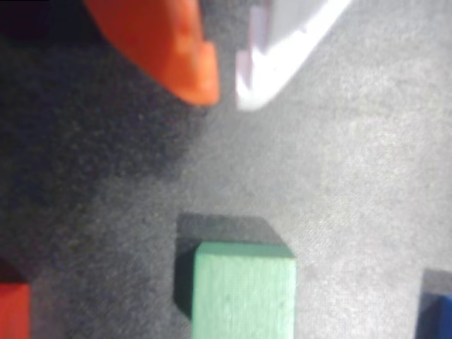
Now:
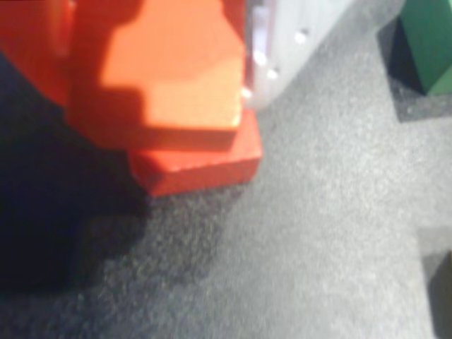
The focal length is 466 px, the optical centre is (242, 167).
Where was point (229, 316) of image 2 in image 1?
out of view
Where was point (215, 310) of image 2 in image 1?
out of view
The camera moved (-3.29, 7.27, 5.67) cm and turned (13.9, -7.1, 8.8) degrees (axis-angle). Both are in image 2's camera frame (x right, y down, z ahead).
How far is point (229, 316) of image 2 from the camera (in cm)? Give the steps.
In image 1: out of view, so can't triangulate
Estimated depth ≈ 6.5 cm
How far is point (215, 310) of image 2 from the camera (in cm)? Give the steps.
In image 1: out of view, so can't triangulate
Estimated depth ≈ 6.6 cm
